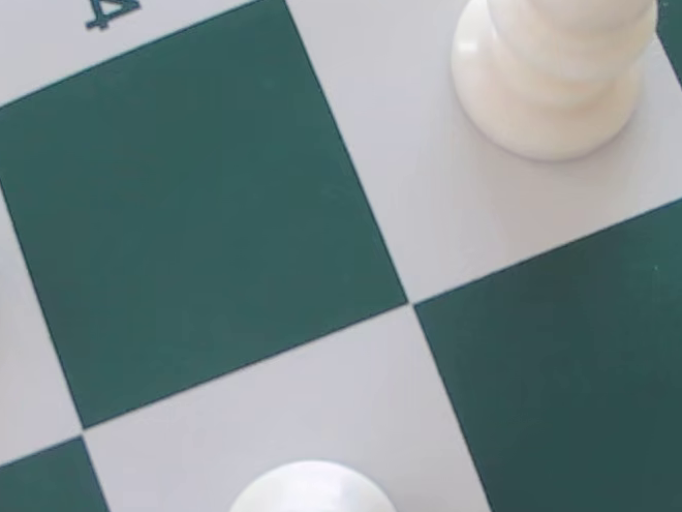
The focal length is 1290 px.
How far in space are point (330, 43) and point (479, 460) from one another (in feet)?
0.157

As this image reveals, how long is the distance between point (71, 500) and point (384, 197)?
0.153 feet

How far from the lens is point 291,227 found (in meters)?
0.136

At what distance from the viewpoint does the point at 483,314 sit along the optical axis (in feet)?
0.439

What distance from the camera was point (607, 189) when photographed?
0.135m

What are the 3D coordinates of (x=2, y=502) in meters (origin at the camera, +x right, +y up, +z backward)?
(-0.036, -0.026, -0.132)

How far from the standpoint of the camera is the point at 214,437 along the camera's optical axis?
5.23 inches

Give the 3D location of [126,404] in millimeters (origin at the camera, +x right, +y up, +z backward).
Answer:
(-23, -16, -134)

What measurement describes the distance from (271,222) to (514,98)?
0.095 feet

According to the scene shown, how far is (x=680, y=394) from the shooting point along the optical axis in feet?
0.432

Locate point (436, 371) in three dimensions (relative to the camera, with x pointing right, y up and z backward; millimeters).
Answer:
(10, -12, -133)

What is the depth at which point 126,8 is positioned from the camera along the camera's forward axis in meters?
0.141

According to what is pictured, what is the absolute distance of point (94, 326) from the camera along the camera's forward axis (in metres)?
0.135

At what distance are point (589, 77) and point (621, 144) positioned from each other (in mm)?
23

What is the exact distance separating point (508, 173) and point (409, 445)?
3.1cm

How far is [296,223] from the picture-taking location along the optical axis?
136mm

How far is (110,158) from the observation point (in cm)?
13.8
